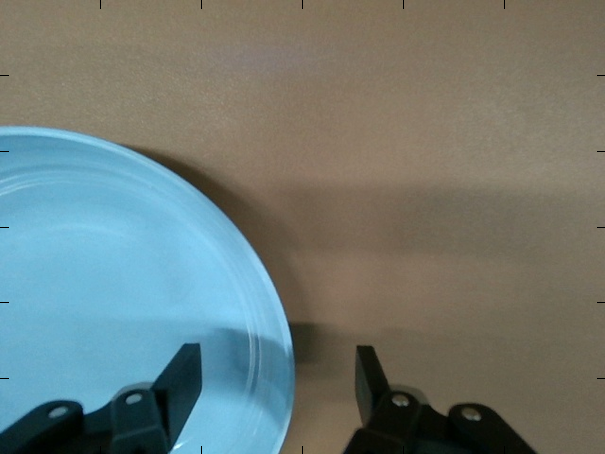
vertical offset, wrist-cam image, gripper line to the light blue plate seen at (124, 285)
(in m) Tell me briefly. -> Shift 0.034 metres up to line up.
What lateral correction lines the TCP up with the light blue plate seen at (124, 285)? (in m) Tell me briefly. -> Probably 0.071 metres left.
